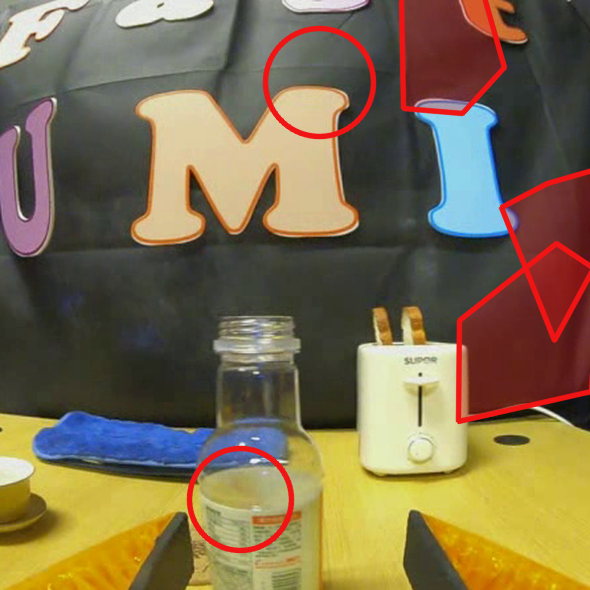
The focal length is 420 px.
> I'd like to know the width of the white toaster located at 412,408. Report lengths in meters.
Just about 0.133 meters.
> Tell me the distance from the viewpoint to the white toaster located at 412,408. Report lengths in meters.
Around 0.472 meters.
